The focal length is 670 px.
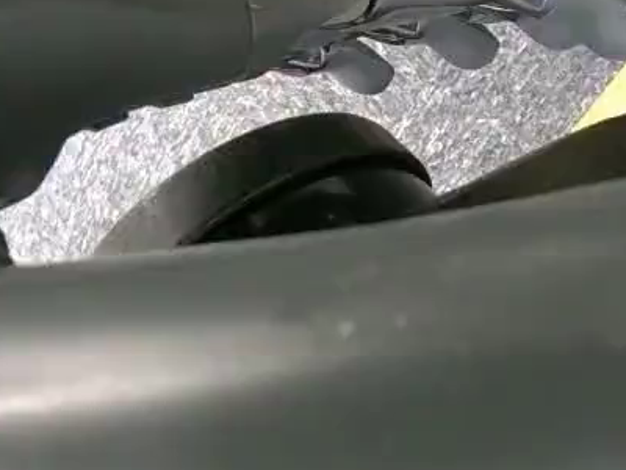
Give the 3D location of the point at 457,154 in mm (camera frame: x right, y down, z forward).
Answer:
(157, -88, 713)

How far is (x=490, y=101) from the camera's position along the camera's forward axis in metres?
0.680

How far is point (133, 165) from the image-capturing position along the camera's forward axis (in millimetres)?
1139

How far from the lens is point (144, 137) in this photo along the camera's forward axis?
1110 millimetres

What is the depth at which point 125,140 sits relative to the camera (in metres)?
1.146

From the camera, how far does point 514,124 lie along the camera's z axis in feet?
2.173

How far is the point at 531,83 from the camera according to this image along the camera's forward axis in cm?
64.5

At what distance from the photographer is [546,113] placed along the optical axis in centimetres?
63.5

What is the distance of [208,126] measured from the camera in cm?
100.0

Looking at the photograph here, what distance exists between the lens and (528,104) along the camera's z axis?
64.9 centimetres
